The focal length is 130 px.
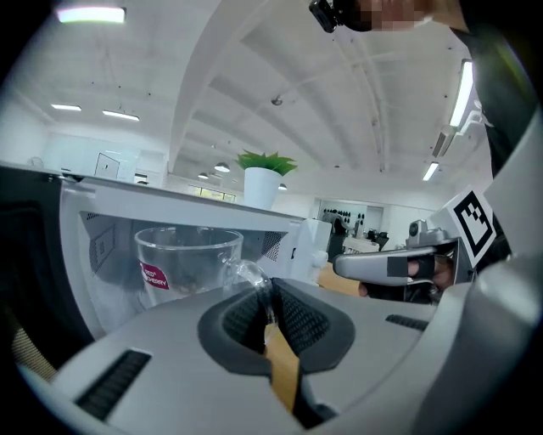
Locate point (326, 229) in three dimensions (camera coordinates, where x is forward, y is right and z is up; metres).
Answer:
(0.288, 0.129, -0.033)

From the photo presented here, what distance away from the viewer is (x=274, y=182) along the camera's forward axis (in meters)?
0.337

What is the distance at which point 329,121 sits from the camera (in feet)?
9.798

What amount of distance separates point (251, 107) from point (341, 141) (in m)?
3.129

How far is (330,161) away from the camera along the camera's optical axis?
18.038ft

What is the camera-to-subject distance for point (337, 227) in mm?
1690

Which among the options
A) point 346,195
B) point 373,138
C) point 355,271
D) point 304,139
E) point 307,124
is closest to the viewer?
point 355,271

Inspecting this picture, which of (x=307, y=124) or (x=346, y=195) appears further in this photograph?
(x=346, y=195)

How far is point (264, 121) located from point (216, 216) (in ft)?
15.583

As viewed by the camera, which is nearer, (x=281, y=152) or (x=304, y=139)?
(x=304, y=139)

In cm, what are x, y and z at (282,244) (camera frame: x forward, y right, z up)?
(25.4, 2.3, -5.7)

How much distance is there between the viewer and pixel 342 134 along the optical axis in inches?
136.62

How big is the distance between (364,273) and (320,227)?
0.531 feet

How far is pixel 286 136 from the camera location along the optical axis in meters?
4.376

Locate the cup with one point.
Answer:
[183,263]

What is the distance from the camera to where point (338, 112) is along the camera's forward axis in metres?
2.626

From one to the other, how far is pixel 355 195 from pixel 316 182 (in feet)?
7.004

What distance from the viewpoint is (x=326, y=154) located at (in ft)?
16.499
